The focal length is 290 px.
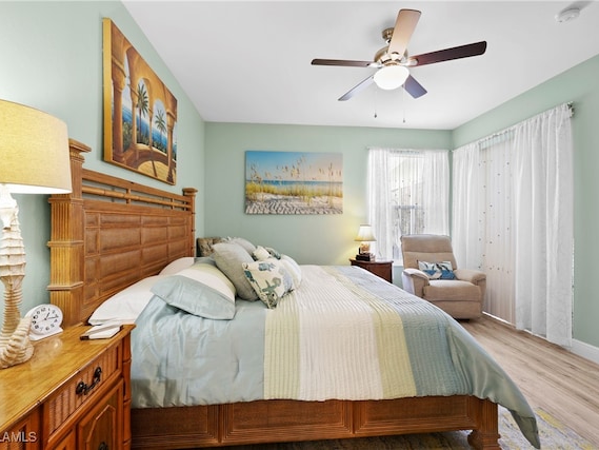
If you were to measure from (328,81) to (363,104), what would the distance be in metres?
0.78

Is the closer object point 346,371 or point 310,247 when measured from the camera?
point 346,371

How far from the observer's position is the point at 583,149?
2.71m

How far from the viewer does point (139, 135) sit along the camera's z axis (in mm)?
2096

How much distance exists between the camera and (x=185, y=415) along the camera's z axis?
1.45 m

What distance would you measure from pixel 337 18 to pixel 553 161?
258 cm

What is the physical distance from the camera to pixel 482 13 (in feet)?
6.66

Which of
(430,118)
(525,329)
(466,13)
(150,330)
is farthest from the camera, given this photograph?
(430,118)

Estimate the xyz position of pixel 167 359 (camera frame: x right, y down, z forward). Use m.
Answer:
(-0.65, 0.66, 1.43)

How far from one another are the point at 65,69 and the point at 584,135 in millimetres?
4040

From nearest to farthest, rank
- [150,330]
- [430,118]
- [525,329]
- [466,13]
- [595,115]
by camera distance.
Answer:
[150,330] < [466,13] < [595,115] < [525,329] < [430,118]

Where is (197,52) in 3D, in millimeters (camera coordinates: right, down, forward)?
(-892, -1507, 2524)

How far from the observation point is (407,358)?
1.52 metres

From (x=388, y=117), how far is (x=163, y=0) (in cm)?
304

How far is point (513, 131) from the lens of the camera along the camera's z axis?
11.2 ft

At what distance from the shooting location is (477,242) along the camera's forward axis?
4007 millimetres

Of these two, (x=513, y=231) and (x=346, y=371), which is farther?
(x=513, y=231)

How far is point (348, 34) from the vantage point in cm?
227

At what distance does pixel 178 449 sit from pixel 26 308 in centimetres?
98

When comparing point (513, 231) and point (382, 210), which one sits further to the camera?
point (382, 210)

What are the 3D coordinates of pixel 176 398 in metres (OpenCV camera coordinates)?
(-0.60, 0.84, 1.40)

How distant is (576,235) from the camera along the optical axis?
2759 mm

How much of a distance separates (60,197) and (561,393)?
3.34 m
